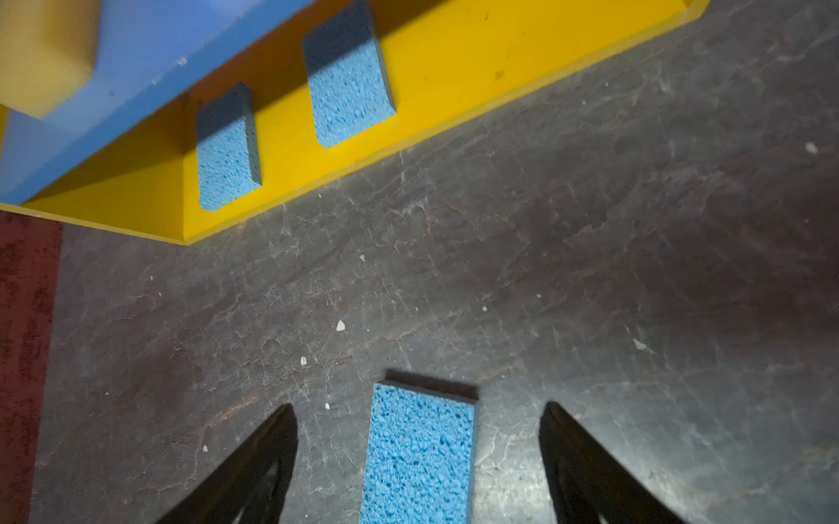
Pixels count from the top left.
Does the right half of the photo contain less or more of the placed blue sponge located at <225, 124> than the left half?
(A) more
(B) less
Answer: B
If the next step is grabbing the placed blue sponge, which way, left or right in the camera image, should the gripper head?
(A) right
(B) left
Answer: B
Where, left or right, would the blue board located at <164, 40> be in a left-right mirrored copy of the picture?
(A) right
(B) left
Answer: A
